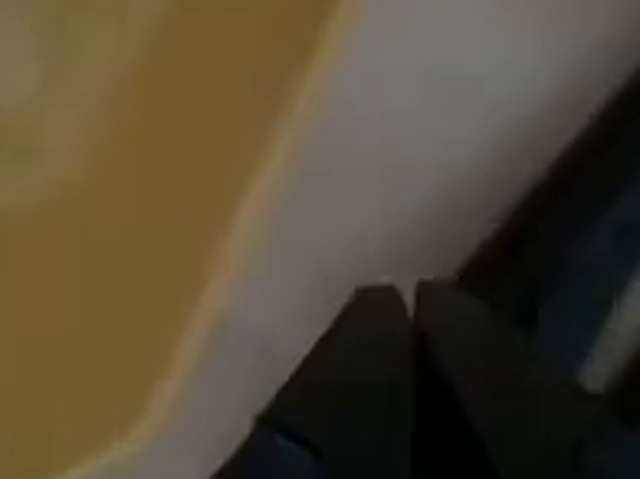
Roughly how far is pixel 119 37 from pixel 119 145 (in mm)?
22

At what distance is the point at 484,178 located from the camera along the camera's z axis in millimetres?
241

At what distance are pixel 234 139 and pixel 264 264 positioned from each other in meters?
0.089

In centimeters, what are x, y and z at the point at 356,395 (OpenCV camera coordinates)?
(0.3, 1.1, 7.9)

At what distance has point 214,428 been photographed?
26.0 cm

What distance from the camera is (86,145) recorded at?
0.218 m

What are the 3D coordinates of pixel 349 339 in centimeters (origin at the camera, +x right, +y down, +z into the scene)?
(0.2, 0.8, 9.0)

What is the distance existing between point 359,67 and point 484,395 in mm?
153

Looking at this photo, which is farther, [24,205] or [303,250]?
[303,250]

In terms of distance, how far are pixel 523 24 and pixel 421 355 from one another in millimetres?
153

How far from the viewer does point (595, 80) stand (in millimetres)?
234

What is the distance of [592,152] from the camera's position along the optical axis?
235 millimetres

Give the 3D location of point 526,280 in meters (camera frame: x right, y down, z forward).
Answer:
(0.045, 0.008, 0.236)

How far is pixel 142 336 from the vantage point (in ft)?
0.544

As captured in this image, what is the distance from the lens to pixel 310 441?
0.236 feet

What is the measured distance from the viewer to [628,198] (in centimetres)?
22.5

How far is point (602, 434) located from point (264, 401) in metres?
0.190

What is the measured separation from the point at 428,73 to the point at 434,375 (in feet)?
0.495

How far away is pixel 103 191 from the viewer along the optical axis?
0.210m
